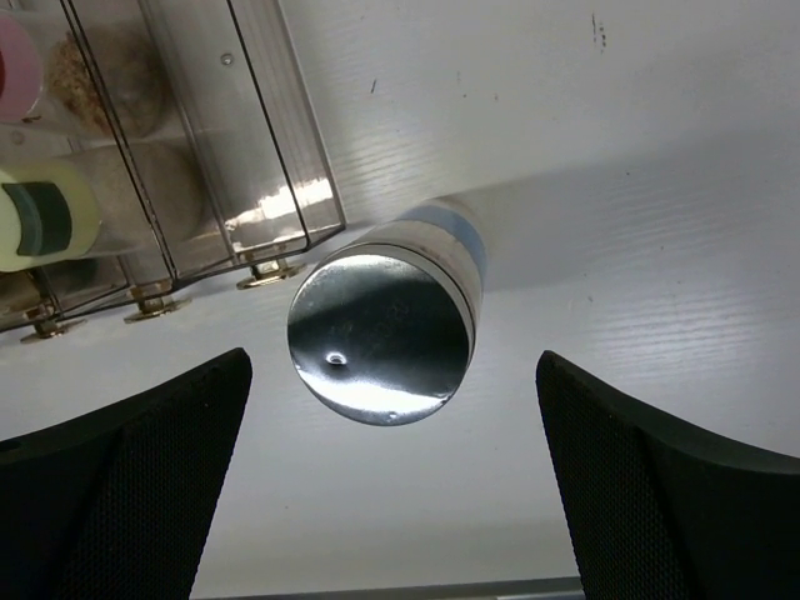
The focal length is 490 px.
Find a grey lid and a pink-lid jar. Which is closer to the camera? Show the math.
Grey lid: pixel (381, 334), depth ~ 14.9 cm
Pink-lid jar: pixel (48, 93), depth ~ 22.6 cm
Depths: 14.9 < 22.6
Answer: grey lid
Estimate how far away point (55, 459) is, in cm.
6.9
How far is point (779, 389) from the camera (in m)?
0.277
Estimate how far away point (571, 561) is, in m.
0.335
